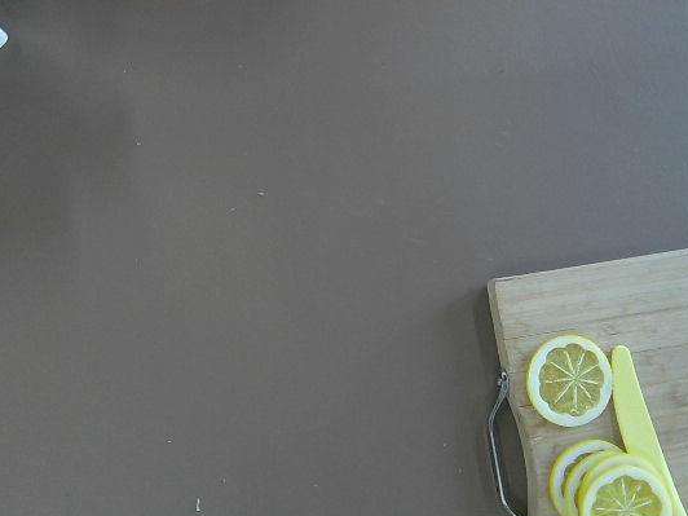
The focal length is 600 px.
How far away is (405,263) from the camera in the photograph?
0.42 metres

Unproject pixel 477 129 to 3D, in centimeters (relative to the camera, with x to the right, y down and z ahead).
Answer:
(9.6, -9.2, 43.0)

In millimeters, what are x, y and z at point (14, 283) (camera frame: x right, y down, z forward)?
(-215, 17, 389)

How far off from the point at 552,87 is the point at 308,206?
200mm

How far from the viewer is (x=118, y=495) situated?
1.254 ft

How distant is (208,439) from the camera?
0.39 metres

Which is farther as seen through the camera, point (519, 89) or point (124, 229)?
point (519, 89)

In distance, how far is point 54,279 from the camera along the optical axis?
1.284 feet

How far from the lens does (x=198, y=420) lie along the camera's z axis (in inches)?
15.42

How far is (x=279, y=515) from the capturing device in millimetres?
391

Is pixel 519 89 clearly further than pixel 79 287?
Yes

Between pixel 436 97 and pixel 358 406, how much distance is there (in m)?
0.22

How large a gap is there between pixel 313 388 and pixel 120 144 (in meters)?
0.21

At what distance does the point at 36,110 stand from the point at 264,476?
0.945 ft

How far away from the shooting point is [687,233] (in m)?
0.44

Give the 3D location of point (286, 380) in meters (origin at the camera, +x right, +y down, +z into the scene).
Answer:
(-0.038, 0.081, 0.400)

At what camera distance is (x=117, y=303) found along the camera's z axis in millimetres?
394

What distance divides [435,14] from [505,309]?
0.22 m

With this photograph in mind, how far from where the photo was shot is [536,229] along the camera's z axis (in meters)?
0.43

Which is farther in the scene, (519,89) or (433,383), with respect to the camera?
(519,89)

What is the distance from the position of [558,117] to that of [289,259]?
220 millimetres
